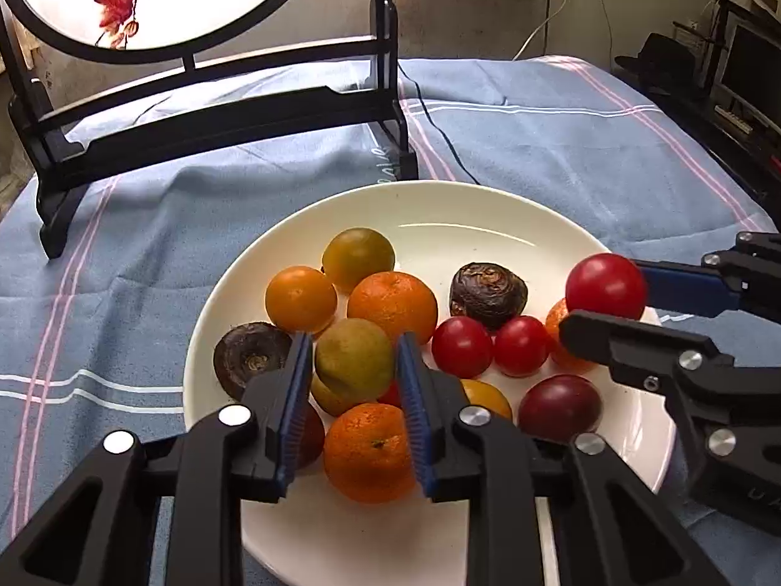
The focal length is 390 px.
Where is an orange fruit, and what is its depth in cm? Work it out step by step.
Position in the image: (398, 302)
Opposite edges: (359, 283), (435, 328)
Span in pixels = sqrt((435 - 359)^2 + (328 - 283)^2) = 88 px
Physical span ≈ 4.3 cm
Distance = focal length * physical span / span in pixels = 390 * 4.3 / 88 = 19.1 cm
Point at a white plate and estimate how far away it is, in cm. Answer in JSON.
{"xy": [391, 564], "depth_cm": 11.9}
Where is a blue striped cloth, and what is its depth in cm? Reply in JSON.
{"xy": [51, 355], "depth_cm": 20.0}
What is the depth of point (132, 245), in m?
0.270
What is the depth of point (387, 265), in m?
0.217
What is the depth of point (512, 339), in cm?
17.3
